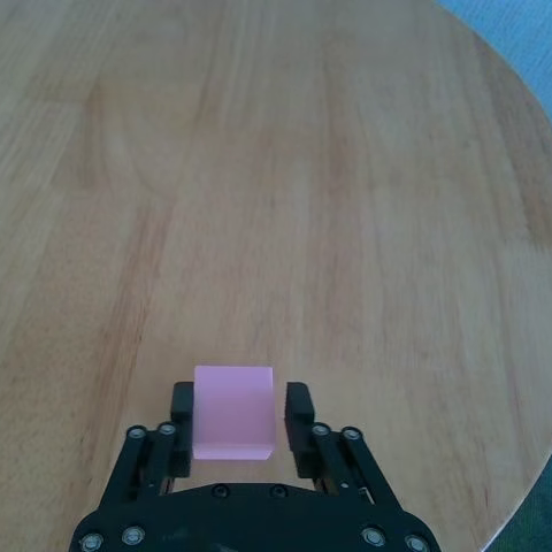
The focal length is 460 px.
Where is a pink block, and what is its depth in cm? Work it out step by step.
Position in the image: (235, 396)
Edges: (234, 367), (234, 459)
Span in the image = 459 - 367 = 92 px
Real span ≈ 3.3 cm
Distance from the camera = focal length · real span / span in the image = 460 · 3.3 / 92 = 16.5 cm
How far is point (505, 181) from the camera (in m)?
0.27
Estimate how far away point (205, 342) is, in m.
0.21
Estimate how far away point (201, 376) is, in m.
0.17
